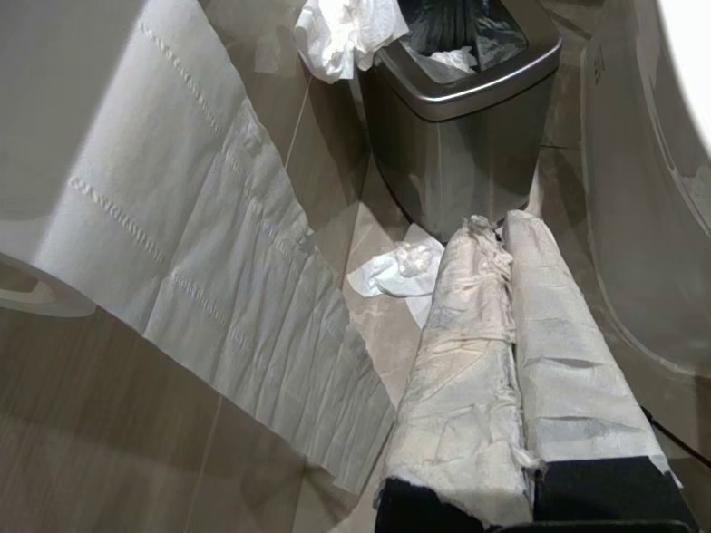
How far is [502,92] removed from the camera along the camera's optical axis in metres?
0.589

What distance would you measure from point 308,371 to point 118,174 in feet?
0.737

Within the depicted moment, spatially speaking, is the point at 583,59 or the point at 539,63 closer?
the point at 539,63

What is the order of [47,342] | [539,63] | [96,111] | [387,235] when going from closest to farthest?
[96,111]
[47,342]
[539,63]
[387,235]

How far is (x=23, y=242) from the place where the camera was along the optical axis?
0.155 m

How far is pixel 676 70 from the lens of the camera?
0.393 meters

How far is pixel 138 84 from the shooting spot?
0.183 meters

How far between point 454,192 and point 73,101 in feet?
1.962

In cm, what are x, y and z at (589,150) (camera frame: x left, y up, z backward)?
(-34.7, 17.3, -83.8)

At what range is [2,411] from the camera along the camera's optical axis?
28.1 cm

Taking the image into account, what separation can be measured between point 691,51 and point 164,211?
15.22 inches

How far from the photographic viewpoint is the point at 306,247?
33.9cm

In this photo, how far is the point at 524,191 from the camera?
0.796 meters

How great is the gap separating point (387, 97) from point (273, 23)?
0.144 meters

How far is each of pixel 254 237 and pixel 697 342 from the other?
607mm

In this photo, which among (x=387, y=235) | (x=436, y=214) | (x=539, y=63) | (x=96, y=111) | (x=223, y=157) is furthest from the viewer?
(x=387, y=235)

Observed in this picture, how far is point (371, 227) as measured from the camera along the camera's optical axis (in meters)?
0.872

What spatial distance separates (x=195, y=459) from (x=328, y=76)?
38.8cm

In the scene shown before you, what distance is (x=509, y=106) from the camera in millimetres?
611

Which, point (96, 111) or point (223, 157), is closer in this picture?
point (96, 111)

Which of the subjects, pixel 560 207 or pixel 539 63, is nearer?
pixel 539 63

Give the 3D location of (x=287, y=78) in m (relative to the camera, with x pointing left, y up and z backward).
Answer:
(0.064, 0.183, -0.592)

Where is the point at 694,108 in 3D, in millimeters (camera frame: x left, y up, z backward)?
(-232, 109, -376)
